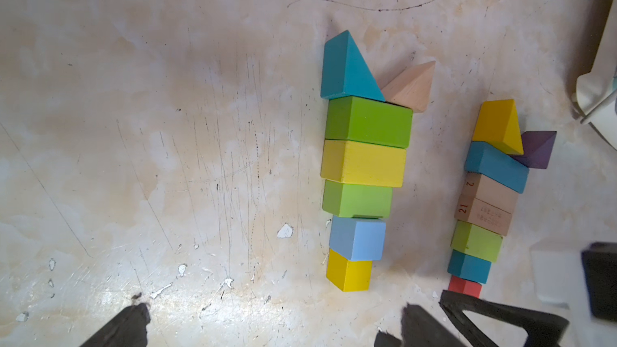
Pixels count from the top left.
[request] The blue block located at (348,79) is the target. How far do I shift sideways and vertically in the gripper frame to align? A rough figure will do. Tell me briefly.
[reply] Shift 6 centimeters right and 5 centimeters up.
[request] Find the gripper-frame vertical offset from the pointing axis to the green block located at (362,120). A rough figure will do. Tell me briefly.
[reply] Shift 3 centimeters up.
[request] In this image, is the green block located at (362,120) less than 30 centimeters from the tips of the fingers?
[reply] Yes
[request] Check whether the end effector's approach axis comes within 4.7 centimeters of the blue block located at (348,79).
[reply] No
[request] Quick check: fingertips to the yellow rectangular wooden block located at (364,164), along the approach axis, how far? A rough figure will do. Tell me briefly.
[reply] 12 centimeters from the fingertips.
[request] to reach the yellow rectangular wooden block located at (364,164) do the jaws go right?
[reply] Yes
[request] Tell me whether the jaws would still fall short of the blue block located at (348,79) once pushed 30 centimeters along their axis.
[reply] No
